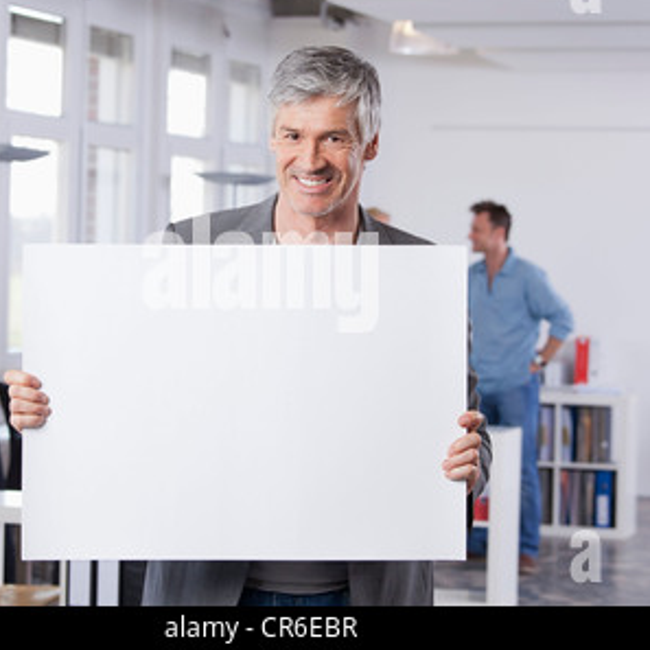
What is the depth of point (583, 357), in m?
8.992
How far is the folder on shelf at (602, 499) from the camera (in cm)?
827.3
